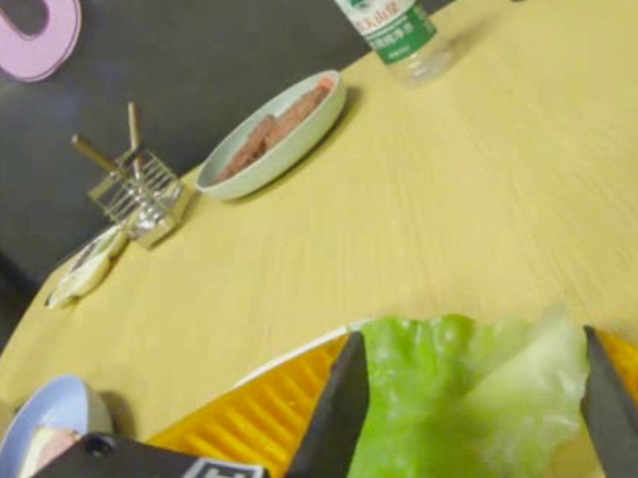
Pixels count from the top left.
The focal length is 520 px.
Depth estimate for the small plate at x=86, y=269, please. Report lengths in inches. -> about 28.4 in
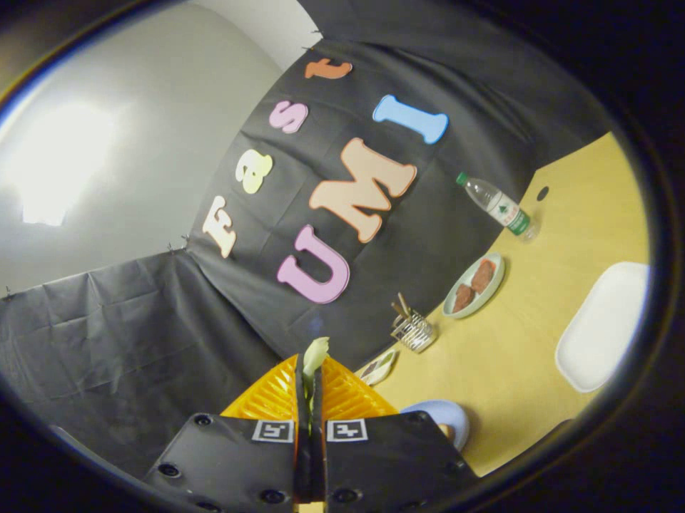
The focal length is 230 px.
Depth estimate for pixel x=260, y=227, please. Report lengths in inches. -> about 41.9 in
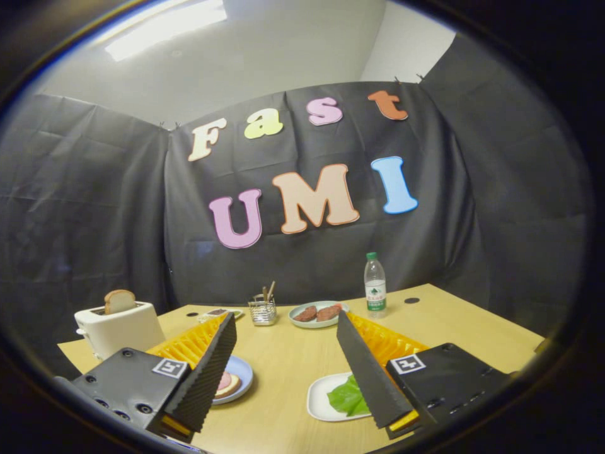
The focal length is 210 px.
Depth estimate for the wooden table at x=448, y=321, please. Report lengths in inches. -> about 15.2 in
